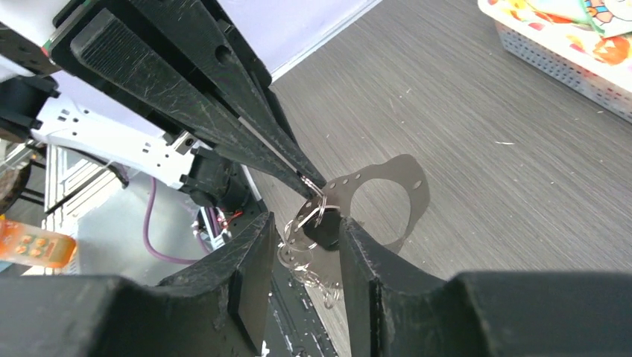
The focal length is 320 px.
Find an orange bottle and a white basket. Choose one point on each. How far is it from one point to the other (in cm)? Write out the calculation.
Orange bottle: pixel (33, 247), depth ≈ 67.8 cm
White basket: pixel (600, 79), depth ≈ 39.4 cm
Difference in the image plane ≈ 98.4 cm
Depth difference = 67.8 - 39.4 = 28.4 cm
Total distance = √(difference in the image plane² + depth difference²) = √(98.4² + 28.4²) = 102.4 cm
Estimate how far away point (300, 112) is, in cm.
66.3
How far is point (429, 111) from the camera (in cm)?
54.6
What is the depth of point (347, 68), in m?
0.663
